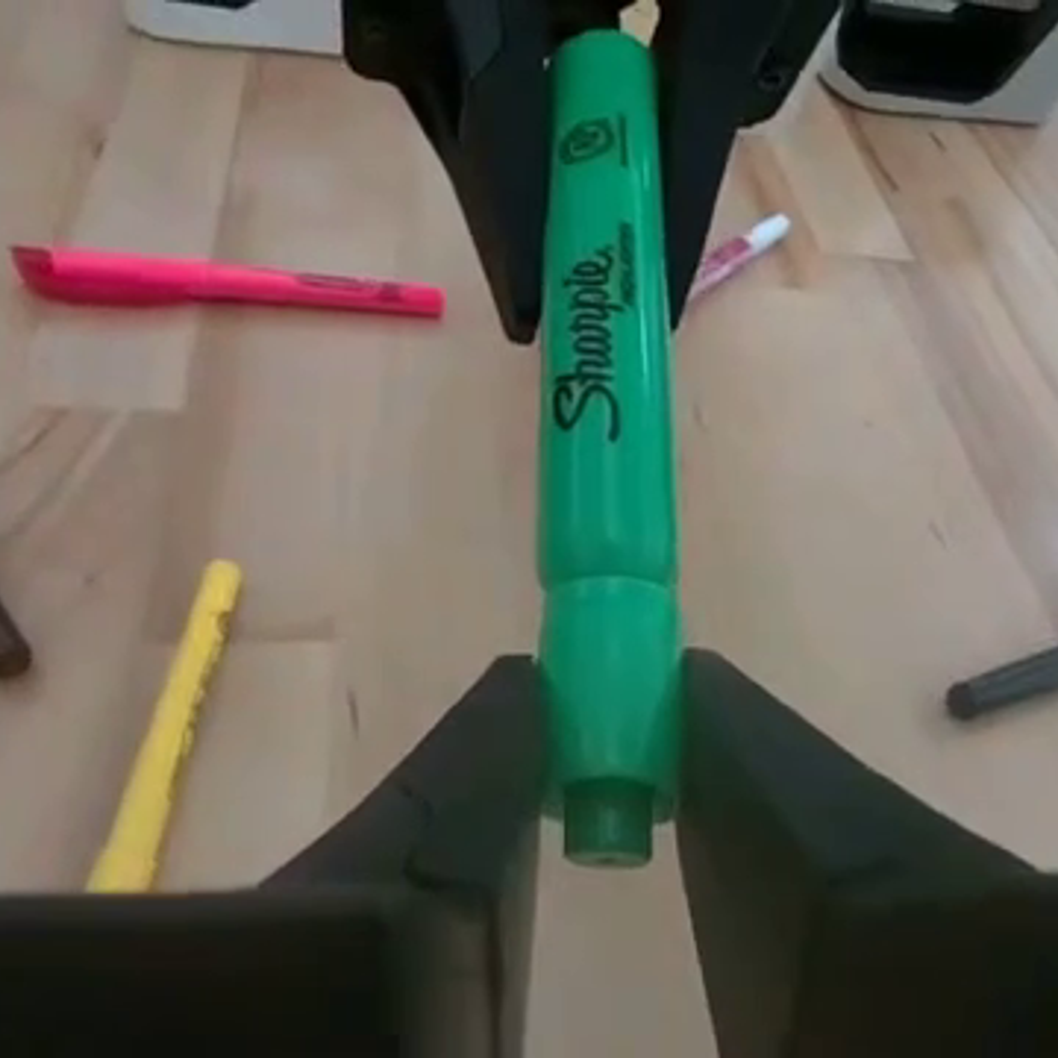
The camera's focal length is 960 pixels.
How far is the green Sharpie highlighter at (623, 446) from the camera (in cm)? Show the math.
Physical span ≈ 1.6 cm
Opposite edges: (539, 446), (674, 446)
Apparent span = 674 − 539 = 135 px
Depth = focal length × physical span / apparent span = 960 × 1.6 / 135 = 11.4 cm
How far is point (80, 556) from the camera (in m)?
0.241
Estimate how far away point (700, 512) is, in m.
0.280
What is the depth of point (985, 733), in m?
0.247
